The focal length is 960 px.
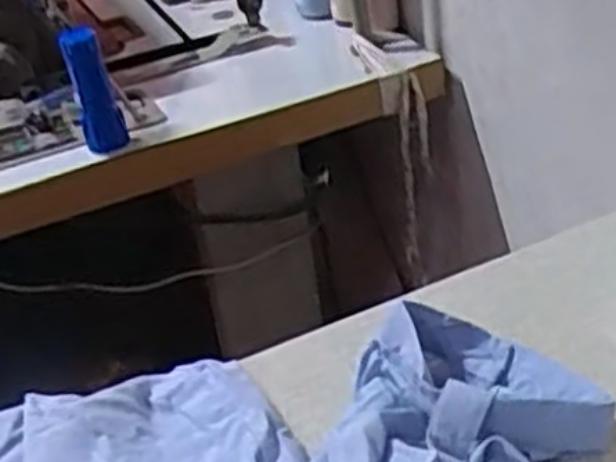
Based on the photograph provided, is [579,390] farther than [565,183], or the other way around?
[565,183]

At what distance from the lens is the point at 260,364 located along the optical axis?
0.539 meters

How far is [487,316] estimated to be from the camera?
0.549 meters

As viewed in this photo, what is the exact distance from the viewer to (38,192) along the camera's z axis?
0.783 meters

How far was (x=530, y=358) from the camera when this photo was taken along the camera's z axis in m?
0.489

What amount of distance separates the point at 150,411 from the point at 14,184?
0.333 metres

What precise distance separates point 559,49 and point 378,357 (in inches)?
14.48

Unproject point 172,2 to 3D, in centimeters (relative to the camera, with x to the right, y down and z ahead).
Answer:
(-14.6, -25.0, 107.8)

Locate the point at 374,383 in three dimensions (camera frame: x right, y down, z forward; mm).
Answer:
(34, 79, 491)

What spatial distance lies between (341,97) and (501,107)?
14.1 centimetres

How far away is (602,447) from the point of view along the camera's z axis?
440mm

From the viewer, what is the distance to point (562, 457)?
439 millimetres

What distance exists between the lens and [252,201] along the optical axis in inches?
38.12

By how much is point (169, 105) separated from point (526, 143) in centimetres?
31.5

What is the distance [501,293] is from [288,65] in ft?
1.461

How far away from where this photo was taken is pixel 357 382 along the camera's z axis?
1.642 feet

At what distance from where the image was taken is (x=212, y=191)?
0.937m

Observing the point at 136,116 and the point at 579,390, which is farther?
the point at 136,116

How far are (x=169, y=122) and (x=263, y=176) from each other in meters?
0.150

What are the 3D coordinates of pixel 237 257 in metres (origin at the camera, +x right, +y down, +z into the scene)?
(-0.070, 0.028, 0.979)
